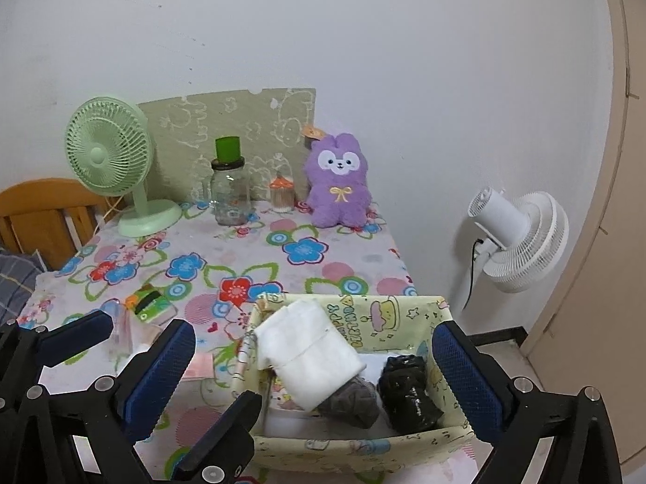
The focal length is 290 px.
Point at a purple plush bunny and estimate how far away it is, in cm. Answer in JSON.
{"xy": [339, 183], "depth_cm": 58.7}
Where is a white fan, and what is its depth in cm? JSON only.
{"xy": [520, 239], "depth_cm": 57.4}
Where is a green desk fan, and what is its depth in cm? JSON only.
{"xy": [115, 160], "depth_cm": 43.4}
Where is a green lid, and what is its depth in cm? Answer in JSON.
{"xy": [228, 149], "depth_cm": 53.8}
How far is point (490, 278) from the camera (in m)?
0.643
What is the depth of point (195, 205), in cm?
70.5
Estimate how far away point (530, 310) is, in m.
1.023
